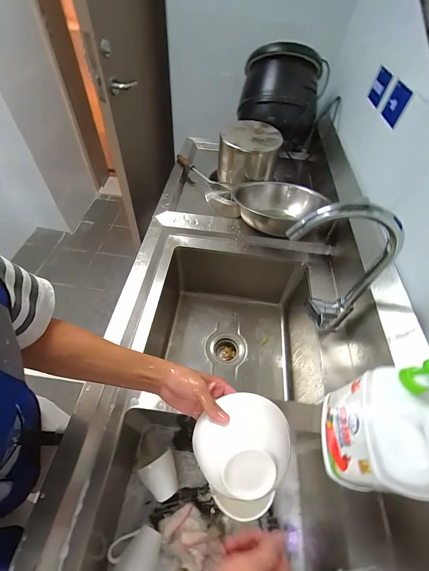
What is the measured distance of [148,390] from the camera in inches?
15.44

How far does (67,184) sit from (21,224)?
427mm

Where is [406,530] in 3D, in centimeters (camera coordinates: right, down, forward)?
(38.0, 48.5, 49.6)

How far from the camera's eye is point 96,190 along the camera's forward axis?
201.1 centimetres

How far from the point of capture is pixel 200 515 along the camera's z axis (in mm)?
563

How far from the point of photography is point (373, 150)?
1.089m

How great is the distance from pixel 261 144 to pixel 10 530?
3.504 ft

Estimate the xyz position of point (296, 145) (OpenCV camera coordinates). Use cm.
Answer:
(33.8, -57.8, 103.4)

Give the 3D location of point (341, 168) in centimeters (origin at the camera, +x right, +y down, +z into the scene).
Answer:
(53.9, -49.4, 106.3)

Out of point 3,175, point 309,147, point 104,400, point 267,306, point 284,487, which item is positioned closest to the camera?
point 104,400

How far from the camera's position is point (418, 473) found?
0.273 meters

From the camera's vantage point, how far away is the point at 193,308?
0.901 m

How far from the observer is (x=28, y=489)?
0.432m

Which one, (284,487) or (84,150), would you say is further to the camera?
(84,150)

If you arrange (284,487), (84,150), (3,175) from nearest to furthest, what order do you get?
(284,487)
(3,175)
(84,150)

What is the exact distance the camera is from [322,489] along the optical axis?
58.5 centimetres

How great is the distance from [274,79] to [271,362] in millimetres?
968

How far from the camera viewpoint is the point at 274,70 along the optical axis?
89.3 centimetres

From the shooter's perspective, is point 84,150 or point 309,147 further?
point 84,150

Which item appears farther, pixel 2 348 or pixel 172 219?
pixel 172 219

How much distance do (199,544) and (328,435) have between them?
1.264 ft

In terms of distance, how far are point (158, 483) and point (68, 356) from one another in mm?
424

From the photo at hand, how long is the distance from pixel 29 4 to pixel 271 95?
5.327ft
